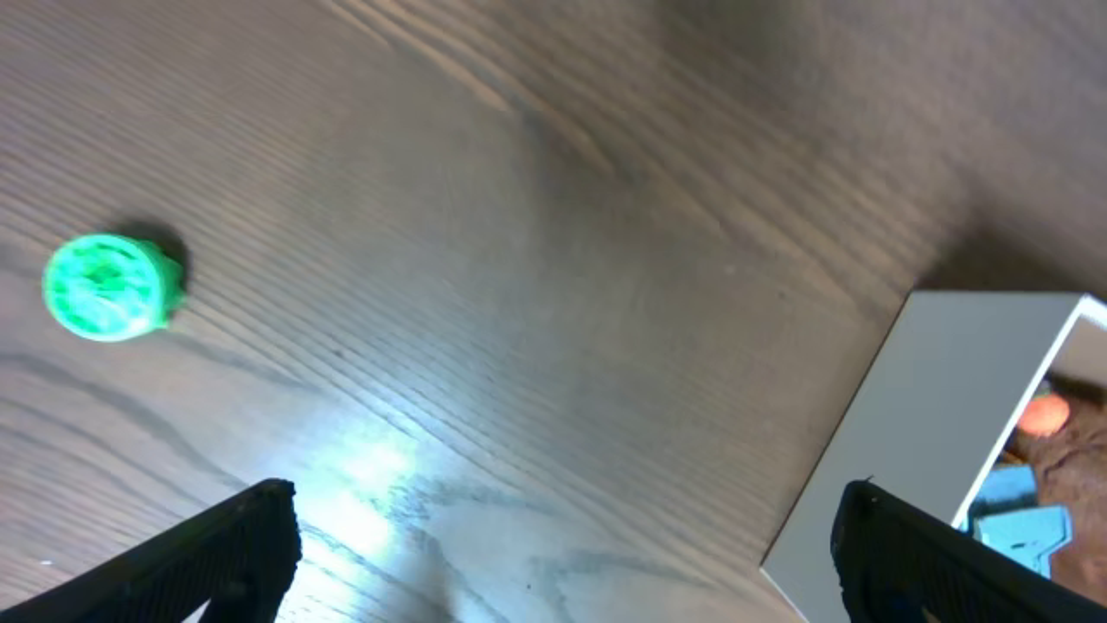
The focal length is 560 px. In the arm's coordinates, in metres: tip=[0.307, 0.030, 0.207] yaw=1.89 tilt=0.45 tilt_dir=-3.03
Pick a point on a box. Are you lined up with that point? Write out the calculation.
Box: pixel (974, 345)
Where the gripper would land: (514, 366)
Gap right in the image ~ 0.215 m
Gap up in the image ~ 0.017 m
Image right, in the arm's axes = (cos(yaw), sin(yaw)) = (cos(1.89), sin(1.89)) = (-0.314, 0.949)
Image up, in the arm's axes = (-sin(yaw), cos(yaw)) = (-0.949, -0.314)
Move = gap right * image right + gap up * image up = 0.215 * (-0.314, 0.949) + 0.017 * (-0.949, -0.314) = (-0.084, 0.199) m
Target = tip + move = (0.307, 0.030) + (-0.084, 0.199) = (0.223, 0.229) m
Length of the move = sqrt((-0.084)**2 + 0.199**2) = 0.216 m
Lined up (within 0.02 m)? 0.216 >= 0.02, so no
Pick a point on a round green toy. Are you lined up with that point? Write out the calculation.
Round green toy: pixel (113, 295)
Where the gripper would land: (514, 366)
Gap right in the image ~ -0.194 m
Gap up in the image ~ 0.036 m
Image right, in the arm's axes = (cos(yaw), sin(yaw)) = (cos(1.89), sin(1.89)) = (-0.314, 0.949)
Image up, in the arm's axes = (-sin(yaw), cos(yaw)) = (-0.949, -0.314)
Move = gap right * image right + gap up * image up = -0.194 * (-0.314, 0.949) + 0.036 * (-0.949, -0.314) = (0.027, -0.195) m
Target = tip + move = (0.307, 0.030) + (0.027, -0.195) = (0.334, -0.165) m
Length of the move = sqrt(0.027**2 + (-0.195)**2) = 0.197 m
Lined up (within 0.02 m)? 0.197 >= 0.02, so no
